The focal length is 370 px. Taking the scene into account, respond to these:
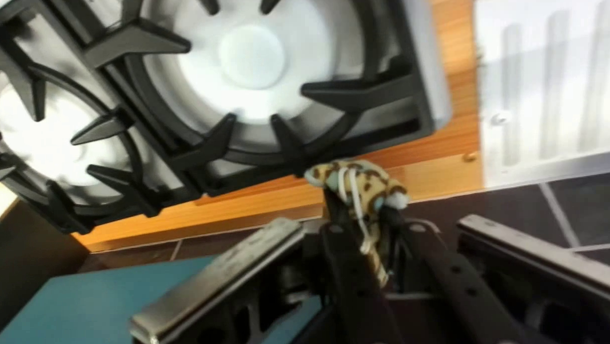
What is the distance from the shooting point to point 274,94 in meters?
0.181

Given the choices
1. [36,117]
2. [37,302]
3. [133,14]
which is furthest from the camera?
[37,302]

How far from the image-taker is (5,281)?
0.266 metres

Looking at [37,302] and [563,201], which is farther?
[37,302]

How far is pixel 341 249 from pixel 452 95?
122mm

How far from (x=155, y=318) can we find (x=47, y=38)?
0.556 feet

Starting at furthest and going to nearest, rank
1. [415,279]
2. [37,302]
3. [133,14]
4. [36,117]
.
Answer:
[37,302], [36,117], [133,14], [415,279]

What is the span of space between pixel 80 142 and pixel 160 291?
0.320 ft

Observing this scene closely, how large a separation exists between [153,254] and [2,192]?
13.1 cm

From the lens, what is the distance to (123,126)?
19.4 centimetres

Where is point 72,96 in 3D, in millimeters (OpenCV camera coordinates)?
(-124, -40, 193)

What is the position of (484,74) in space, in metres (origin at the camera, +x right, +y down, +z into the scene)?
(0.088, -0.048, 0.181)

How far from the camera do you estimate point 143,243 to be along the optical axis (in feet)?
1.007

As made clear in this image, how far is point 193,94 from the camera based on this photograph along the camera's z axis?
0.188m

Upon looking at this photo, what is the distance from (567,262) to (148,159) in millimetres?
208

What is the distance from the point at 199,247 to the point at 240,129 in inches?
4.95

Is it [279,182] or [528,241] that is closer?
[528,241]

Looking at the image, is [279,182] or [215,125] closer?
[215,125]

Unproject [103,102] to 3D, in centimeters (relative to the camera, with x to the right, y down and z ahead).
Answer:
(-10.8, -3.8, 19.6)

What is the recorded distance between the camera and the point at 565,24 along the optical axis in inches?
6.40

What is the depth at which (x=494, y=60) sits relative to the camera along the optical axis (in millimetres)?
175

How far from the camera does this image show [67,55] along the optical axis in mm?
186

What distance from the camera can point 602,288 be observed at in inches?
3.64
